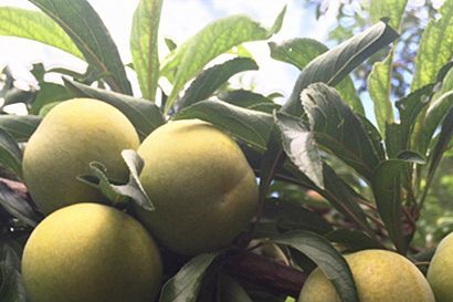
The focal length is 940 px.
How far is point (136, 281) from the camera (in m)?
0.350
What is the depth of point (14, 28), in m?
0.429
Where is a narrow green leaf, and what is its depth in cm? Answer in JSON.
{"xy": [211, 48], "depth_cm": 43.6}
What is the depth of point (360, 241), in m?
0.377
